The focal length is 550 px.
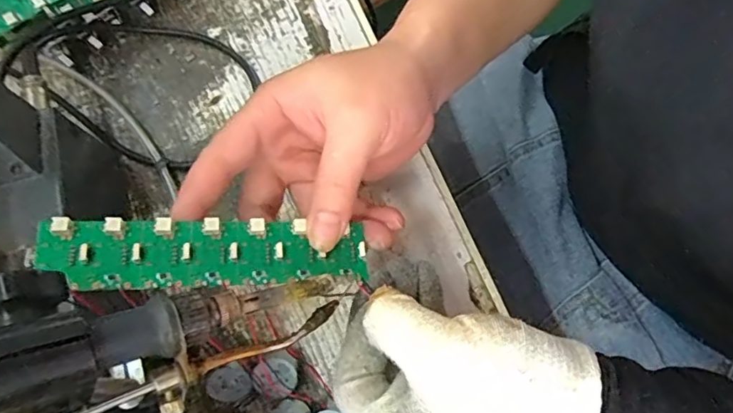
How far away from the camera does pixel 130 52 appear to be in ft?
1.234

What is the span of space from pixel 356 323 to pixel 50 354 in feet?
0.394

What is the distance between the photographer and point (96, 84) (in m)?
0.367

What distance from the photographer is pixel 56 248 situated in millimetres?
233

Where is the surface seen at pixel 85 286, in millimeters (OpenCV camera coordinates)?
(-115, 33, 231)

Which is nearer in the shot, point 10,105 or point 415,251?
point 10,105

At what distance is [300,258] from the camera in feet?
0.837

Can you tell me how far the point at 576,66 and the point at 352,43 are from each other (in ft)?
0.634

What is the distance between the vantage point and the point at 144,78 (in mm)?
369

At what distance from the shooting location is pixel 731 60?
27.5 centimetres

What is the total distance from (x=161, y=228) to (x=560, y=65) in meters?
0.350

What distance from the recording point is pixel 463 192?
455mm

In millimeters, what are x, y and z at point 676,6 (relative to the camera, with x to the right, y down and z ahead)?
(167, -107, 290)

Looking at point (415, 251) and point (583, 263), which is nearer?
point (415, 251)

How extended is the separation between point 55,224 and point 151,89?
15.6 centimetres

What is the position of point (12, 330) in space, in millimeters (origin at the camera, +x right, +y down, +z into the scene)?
(-109, 38, 174)

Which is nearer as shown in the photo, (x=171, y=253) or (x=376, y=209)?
(x=171, y=253)

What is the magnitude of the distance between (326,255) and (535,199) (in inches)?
8.89

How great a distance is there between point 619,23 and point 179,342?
30.7cm

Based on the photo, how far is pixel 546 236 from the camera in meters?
0.415

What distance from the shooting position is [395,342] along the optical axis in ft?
0.697

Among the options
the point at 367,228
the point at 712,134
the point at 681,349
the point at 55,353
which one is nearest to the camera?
the point at 55,353

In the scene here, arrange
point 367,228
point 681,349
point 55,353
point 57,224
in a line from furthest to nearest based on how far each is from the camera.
1. point 681,349
2. point 367,228
3. point 57,224
4. point 55,353
